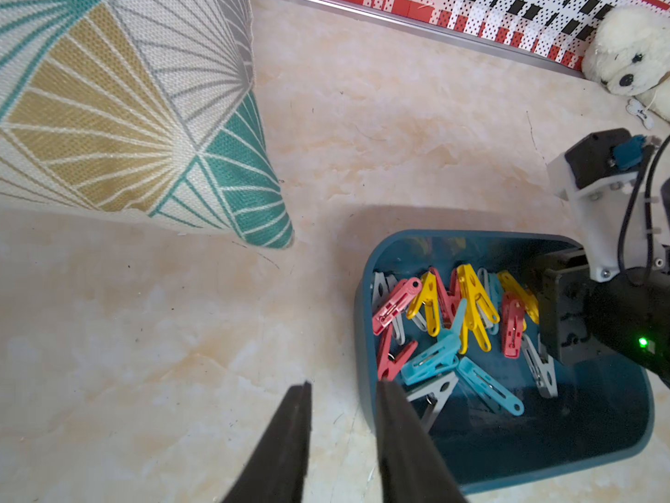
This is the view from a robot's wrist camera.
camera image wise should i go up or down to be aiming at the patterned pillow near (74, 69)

Up

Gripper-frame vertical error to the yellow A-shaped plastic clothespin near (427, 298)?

Down: 98 millimetres

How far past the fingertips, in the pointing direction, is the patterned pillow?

93 millimetres

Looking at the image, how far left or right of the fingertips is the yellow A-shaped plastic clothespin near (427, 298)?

Right: 78 millimetres

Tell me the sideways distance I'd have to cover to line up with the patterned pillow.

Left: 121 millimetres

